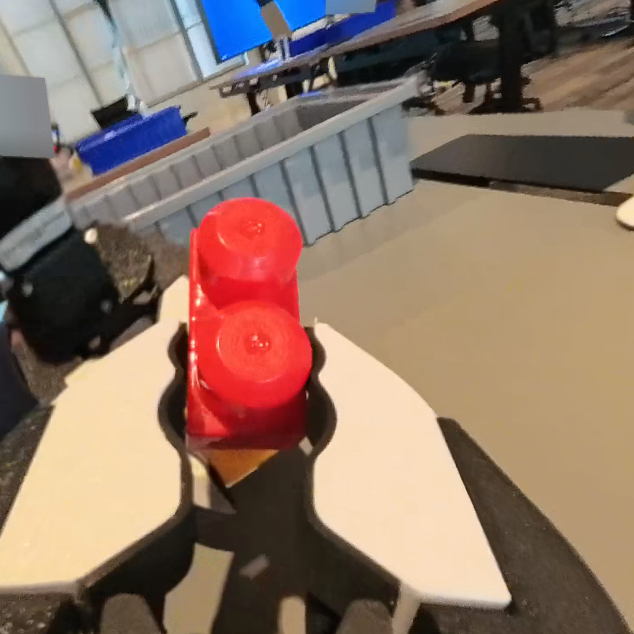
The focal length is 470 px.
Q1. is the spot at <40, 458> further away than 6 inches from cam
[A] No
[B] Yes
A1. A

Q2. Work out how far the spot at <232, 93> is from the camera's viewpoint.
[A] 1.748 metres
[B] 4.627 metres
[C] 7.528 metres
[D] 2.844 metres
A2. B

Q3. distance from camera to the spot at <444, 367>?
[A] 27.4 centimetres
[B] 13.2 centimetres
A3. A

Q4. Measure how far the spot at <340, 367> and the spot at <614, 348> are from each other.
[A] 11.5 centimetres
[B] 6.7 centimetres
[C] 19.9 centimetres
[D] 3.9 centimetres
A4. C

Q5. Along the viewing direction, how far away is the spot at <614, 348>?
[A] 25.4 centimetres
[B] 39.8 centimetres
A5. A

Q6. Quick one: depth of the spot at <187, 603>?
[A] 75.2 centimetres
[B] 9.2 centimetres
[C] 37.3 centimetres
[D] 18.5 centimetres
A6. D

